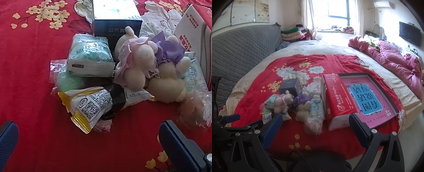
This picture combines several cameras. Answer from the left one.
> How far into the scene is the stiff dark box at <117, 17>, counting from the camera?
242 mm or so.
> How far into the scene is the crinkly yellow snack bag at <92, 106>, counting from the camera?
177 mm or so.
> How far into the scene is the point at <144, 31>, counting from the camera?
282 mm or so.
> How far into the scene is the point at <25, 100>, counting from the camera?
213 mm or so.
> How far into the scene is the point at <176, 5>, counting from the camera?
400 mm or so.
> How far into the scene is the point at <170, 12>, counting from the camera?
366 mm or so.
